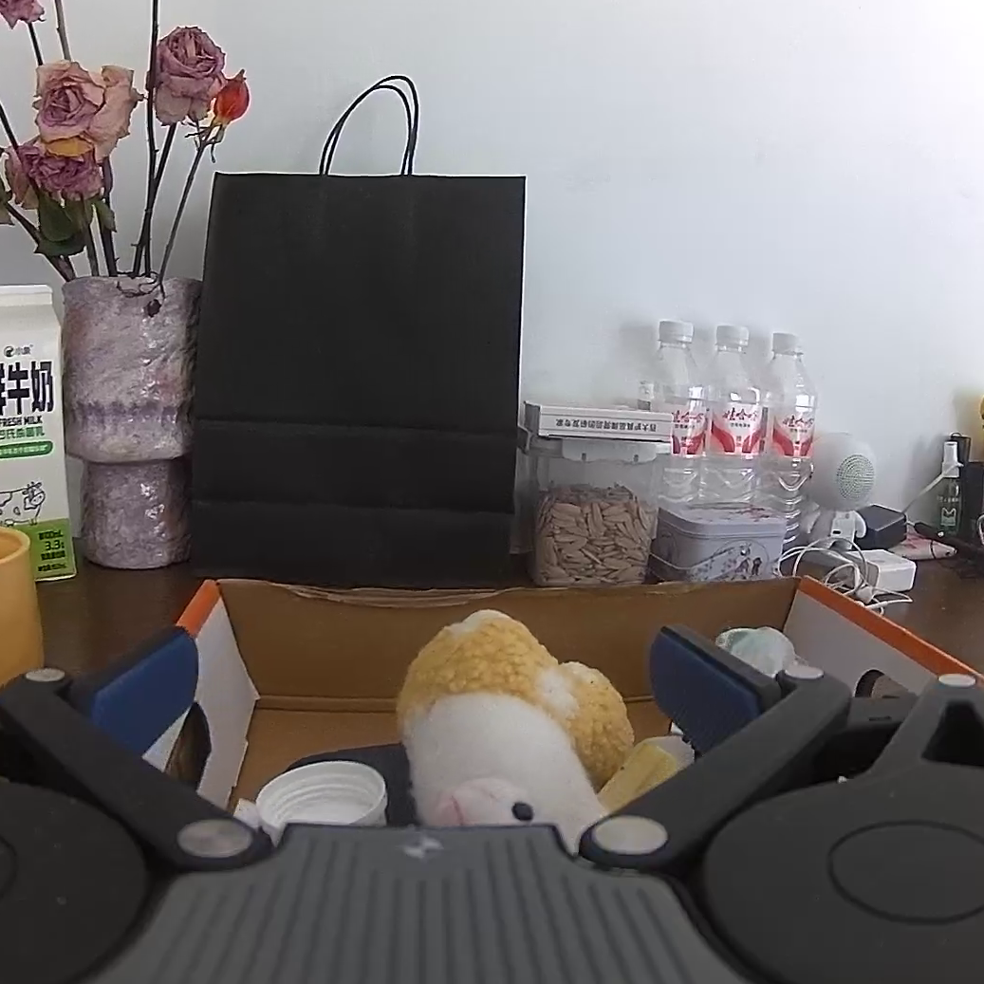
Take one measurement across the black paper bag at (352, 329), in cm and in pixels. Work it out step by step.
Real size ~ 24.9 cm
Edges: (200, 324), (519, 336)
Size in the image = sqrt((519 - 200)**2 + (336 - 324)**2) = 319 px
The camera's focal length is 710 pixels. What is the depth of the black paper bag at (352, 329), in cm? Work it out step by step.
Depth = focal length * real size / size in the image = 710 * 24.9 / 319 = 55.4 cm
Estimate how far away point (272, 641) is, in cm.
34.3
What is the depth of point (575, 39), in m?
0.61
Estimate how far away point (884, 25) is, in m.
0.61
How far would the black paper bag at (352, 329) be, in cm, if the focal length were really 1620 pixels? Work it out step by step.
Depth = focal length * real size / size in the image = 1620 * 24.9 / 319 = 126.5 cm
